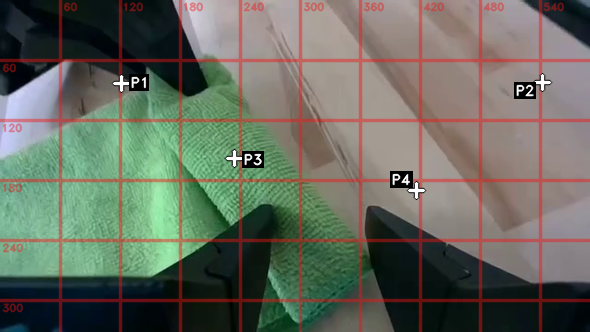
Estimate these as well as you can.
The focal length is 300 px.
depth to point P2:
14 cm.
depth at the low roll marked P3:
12 cm.
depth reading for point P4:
12 cm.
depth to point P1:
19 cm.
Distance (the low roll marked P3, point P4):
8 cm.
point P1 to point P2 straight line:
23 cm.
